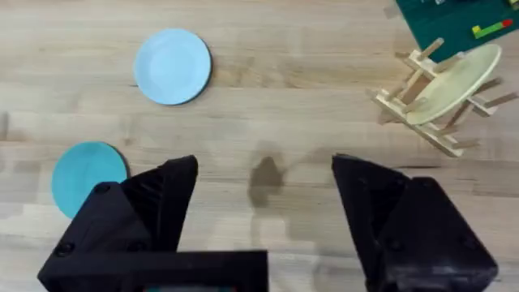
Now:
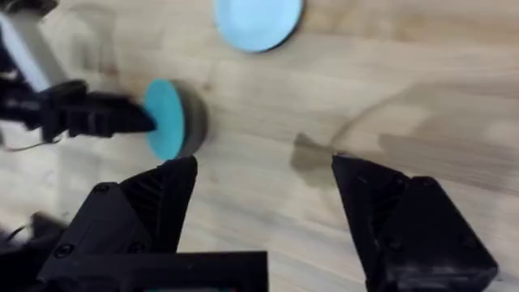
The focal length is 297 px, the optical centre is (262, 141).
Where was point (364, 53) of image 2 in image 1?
[265, 98]
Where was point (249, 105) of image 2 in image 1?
[173, 152]
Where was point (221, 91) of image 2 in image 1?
[144, 142]
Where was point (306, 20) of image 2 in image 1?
[215, 76]
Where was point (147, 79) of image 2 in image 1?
[63, 140]
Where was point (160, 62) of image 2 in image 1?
[76, 122]
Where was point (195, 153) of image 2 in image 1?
hidden
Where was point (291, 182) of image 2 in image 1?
[220, 216]
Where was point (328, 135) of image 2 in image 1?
[246, 167]
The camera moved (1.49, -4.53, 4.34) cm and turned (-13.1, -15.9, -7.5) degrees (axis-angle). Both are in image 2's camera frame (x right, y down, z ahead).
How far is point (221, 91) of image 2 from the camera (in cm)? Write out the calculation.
Same point in image 1: (144, 142)
Lens distortion: small
With the camera's turn undone = (144, 142) rotated by (13.1, 15.9, 7.5) degrees = (235, 65)
Shift in y = 65 - 91 = -26 px
Pixels from centre = 65 - 141 = -76 px
Depth = (focal length * move down - pixels from centre * move ahead) / shift = (297 * (-4.53) - (-76) * 4.34) / (-26) = (-1345.41 - (-329.84)) / (-26) = -1015.57 / (-26) = 39.1 cm
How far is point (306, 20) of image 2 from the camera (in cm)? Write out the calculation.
Same point in image 1: (215, 76)
Lens distortion: small
With the camera's turn undone = (215, 76) rotated by (13.1, 15.9, 7.5) degrees = (312, -1)
Shift in y = -1 - 20 = -21 px
Pixels from centre = -1 - 141 = -142 px
Depth = (focal length * move down - pixels from centre * move ahead) / shift = (297 * (-4.53) - (-142) * 4.34) / (-21) = (-1345.41 - (-616.28)) / (-21) = -729.13 / (-21) = 34.7 cm
